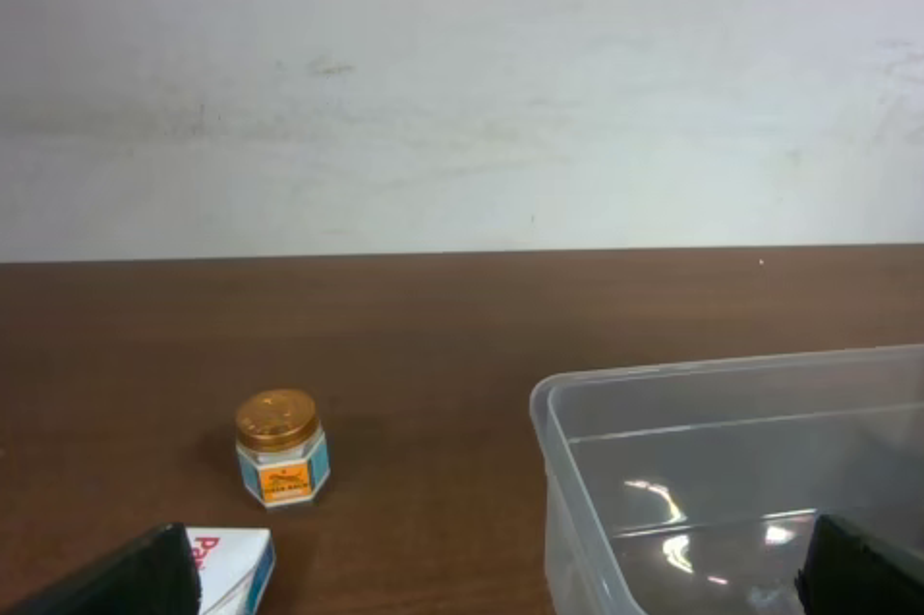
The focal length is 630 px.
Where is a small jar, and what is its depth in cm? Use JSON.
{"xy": [281, 447], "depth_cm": 30.5}
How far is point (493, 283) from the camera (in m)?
0.569
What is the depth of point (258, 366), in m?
0.437
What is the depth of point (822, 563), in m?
0.090
